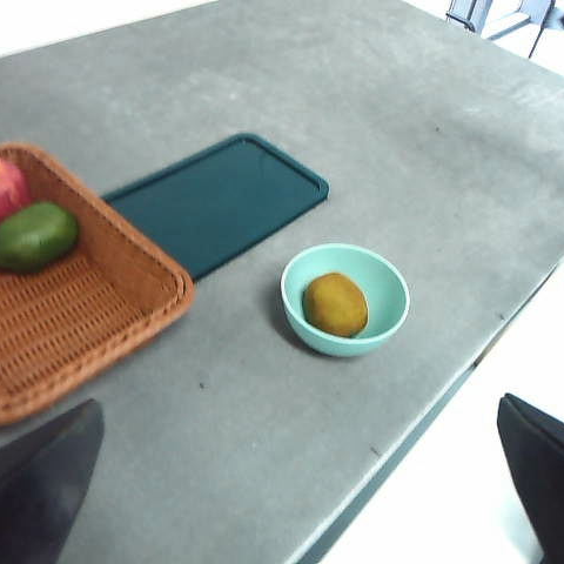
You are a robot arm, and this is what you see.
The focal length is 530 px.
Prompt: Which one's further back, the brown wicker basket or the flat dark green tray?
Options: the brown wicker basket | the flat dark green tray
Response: the flat dark green tray

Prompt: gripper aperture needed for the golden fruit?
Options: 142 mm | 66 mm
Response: 66 mm

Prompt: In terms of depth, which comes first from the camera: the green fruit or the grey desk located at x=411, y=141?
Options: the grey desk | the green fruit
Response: the green fruit

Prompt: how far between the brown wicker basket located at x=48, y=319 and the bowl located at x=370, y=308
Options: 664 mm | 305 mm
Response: 305 mm

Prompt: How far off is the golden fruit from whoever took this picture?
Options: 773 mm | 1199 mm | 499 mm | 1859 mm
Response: 499 mm

